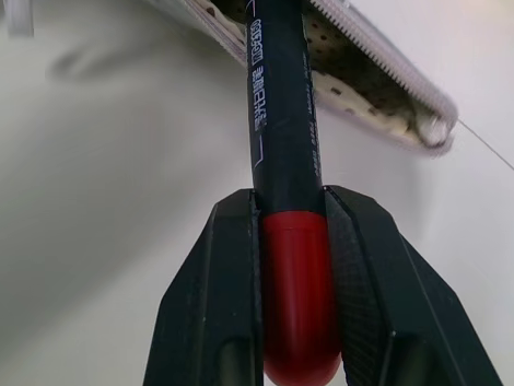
What's the depth of the spot at pixel (257, 17) in this frame? Answer in centimeters. No need to be exact. Digits only. Answer: 12
Looking at this photo, would you say the spot at pixel (339, 216) is nearer to the camera than the spot at pixel (297, 111)? True or false? Answer: true
Estimate the camera's range to the red marker at (282, 157). Answer in centimeters. No need to be exact. Digits only. Answer: 10
how far away is the spot at pixel (443, 288) from the camera in this shot
Answer in centimeters. No need to be exact. Digits only. Answer: 7
